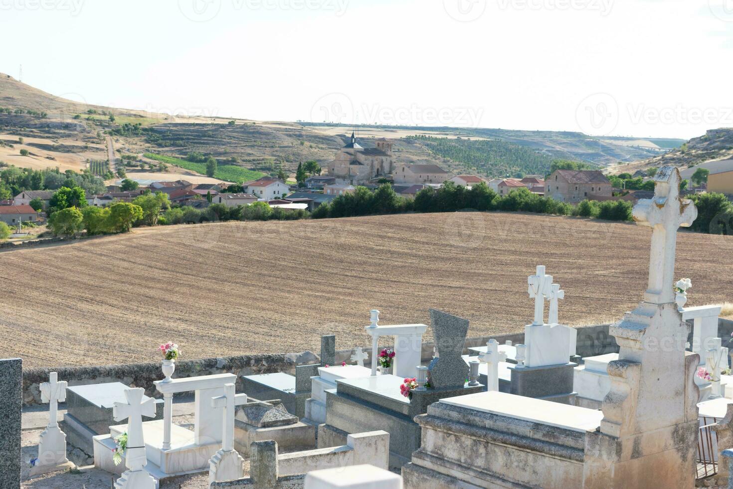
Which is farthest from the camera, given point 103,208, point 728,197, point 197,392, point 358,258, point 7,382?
point 728,197

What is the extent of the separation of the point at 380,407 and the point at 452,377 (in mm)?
1164

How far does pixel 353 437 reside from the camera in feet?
25.8

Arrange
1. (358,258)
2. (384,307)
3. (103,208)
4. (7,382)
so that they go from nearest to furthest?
1. (7,382)
2. (384,307)
3. (358,258)
4. (103,208)

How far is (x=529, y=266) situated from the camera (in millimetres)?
38500

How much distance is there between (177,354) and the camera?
10.3 metres

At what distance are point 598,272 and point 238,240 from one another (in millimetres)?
22558

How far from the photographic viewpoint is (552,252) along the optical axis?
136 feet

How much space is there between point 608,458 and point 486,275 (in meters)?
31.1

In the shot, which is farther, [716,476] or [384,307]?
[384,307]

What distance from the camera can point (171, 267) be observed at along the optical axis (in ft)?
132

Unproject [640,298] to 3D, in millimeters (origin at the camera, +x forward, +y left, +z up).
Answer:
(30125, -11105, -2176)

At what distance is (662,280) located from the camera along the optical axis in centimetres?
629

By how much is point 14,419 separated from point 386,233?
4413 cm

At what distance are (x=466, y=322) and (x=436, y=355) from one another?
0.58 m

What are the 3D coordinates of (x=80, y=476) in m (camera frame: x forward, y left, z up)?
(10.03, 3.87, -3.14)

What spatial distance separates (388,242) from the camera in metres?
46.4

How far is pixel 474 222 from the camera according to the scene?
170ft

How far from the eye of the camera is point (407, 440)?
9.47 m

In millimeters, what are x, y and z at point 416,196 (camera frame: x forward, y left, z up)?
(60812, -4066, 3944)

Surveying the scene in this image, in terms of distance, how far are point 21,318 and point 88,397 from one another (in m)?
17.7

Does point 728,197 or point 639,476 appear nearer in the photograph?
point 639,476
